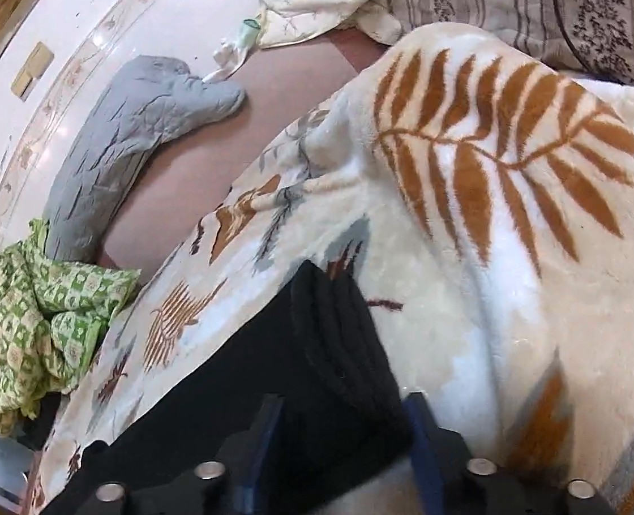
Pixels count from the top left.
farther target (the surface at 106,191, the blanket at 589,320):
surface at 106,191
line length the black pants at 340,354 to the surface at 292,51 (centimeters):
60.5
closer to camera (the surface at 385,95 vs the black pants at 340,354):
black pants at 340,354
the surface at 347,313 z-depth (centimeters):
15.9
